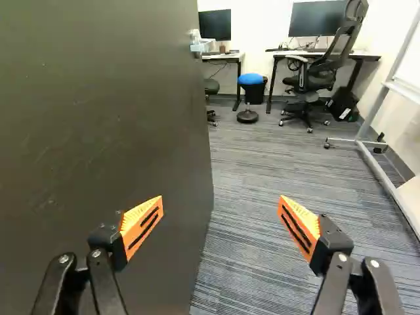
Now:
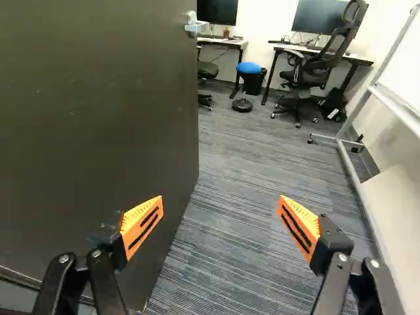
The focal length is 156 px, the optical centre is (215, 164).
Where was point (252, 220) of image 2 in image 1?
[281, 248]
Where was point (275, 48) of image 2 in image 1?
[274, 56]
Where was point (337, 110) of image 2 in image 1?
[349, 110]
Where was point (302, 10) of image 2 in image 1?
[297, 15]
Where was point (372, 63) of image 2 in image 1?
[379, 57]
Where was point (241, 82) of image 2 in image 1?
[242, 93]
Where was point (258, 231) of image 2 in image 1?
[291, 262]
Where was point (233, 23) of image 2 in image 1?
[229, 38]
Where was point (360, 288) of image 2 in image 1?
on the gripper
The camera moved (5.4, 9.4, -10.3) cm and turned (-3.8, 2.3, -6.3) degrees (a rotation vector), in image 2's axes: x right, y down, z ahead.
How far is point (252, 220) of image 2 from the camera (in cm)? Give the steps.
Match in image 1: (281, 248)
Lens distortion: small
Corrected for the turn = (281, 248) rotated by (3.8, -2.3, 6.3) degrees = (263, 240)
Parallax in y = 240 - 220 = 20 px
Pixels from centre = 240 - 164 = 76 px
Depth = (focal length * move down - pixels from centre * move ahead) / parallax = (156 * 9.4 - 76 * (-10.3)) / 20 = (1466.4 - (-782.8)) / 20 = 2249.2 / 20 = 112.5 cm
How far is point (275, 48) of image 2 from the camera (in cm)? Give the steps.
Match in image 1: (274, 56)
Lens distortion: small
Corrected for the turn = (274, 56) rotated by (3.8, -2.3, 6.3) degrees = (282, 49)
Parallax in x = 282 - 275 = 7 px, too small to triangulate
Depth by eye ≈ 204.0 cm
